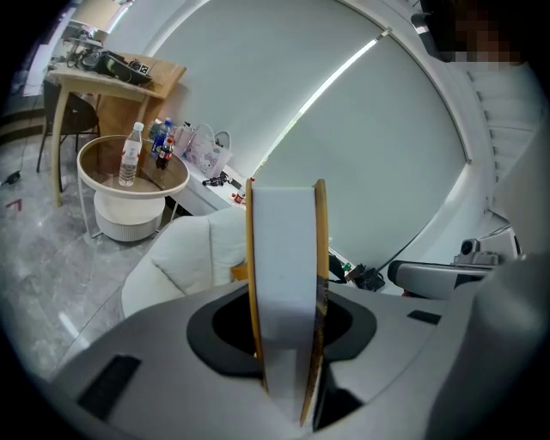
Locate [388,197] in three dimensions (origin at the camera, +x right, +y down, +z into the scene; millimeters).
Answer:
(984, -175, 922)

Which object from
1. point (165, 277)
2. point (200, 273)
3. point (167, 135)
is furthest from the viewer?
point (167, 135)

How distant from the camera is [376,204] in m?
0.957

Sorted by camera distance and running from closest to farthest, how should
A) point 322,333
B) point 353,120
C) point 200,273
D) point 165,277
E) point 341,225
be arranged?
1. point 322,333
2. point 165,277
3. point 200,273
4. point 353,120
5. point 341,225

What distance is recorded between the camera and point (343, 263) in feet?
3.977

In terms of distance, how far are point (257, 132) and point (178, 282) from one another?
104.8cm

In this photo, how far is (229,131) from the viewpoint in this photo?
894 mm

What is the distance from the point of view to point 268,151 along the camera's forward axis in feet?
3.161

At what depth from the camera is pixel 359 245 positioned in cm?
113.3

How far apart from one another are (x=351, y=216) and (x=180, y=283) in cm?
119.4

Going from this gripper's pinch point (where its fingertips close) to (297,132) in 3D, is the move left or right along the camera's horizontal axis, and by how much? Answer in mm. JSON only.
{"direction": "right", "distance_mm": 142}

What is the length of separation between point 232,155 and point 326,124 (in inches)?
30.17

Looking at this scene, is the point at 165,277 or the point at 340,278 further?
the point at 340,278

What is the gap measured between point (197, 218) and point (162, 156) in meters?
0.381

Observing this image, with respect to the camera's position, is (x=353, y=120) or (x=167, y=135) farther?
(x=353, y=120)

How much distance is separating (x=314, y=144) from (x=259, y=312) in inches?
39.09

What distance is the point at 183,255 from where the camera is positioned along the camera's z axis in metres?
0.360

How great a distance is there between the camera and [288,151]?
0.867m

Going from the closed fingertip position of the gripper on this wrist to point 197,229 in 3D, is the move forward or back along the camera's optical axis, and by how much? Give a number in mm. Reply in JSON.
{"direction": "forward", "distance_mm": 319}

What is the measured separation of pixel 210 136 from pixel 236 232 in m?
0.721

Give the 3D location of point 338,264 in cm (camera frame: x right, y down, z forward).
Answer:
(55.5, 42.5, 106.7)

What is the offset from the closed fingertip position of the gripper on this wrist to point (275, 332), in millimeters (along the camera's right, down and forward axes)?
(-9, 29, -35)

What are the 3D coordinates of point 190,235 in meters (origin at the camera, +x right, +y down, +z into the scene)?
(-0.295, 0.064, 0.395)

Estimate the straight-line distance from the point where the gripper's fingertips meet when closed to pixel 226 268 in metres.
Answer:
0.527

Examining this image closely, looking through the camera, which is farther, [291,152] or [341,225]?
[341,225]

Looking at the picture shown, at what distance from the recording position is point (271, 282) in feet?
0.249

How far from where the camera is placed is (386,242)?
111.1cm
